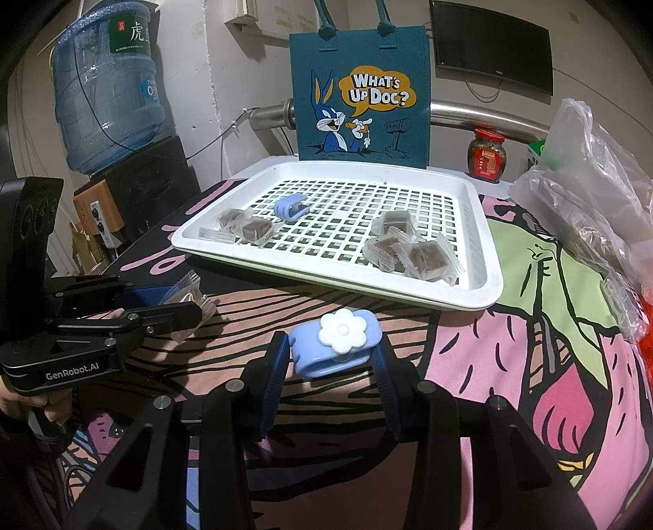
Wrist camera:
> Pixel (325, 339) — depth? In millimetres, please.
103 mm
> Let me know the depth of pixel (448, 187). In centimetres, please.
31.2 cm
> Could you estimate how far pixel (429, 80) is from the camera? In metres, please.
0.302 m
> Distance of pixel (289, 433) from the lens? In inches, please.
4.7 in
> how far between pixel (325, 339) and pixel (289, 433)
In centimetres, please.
6.9 cm
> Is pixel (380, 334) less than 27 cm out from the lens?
yep
